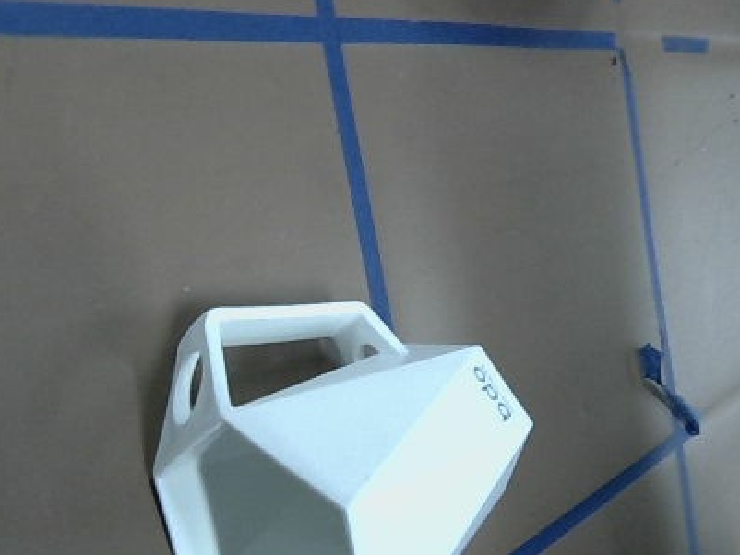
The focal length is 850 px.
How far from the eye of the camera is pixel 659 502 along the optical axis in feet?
1.610

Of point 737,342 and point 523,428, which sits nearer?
point 523,428

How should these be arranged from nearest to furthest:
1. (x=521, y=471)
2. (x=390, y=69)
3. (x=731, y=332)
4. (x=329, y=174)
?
1. (x=329, y=174)
2. (x=390, y=69)
3. (x=521, y=471)
4. (x=731, y=332)

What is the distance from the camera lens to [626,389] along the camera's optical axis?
0.472 meters

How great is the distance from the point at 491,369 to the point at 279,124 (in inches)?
4.43

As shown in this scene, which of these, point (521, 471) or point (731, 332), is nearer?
point (521, 471)

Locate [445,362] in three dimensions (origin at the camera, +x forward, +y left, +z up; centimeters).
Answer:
(27.7, -2.5, -2.8)

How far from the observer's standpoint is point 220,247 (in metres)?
0.278

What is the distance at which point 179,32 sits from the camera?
0.900ft

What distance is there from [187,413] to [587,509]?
259 mm

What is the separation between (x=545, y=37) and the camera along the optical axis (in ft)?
1.432

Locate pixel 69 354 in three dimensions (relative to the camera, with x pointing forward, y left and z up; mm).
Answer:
(236, 83, -22)

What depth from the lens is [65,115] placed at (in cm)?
24.2

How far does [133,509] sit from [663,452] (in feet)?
1.153

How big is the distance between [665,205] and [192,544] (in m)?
0.383

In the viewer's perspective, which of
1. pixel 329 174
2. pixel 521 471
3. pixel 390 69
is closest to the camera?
pixel 329 174

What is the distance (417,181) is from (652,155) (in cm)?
22.4

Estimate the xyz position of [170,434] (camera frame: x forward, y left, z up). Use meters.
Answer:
(0.245, 0.058, -0.046)

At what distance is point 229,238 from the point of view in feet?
0.921

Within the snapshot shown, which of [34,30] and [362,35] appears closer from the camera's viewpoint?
[34,30]

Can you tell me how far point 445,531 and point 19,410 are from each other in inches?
4.76

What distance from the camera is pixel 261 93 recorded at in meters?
0.297

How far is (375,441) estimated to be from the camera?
9.06 inches
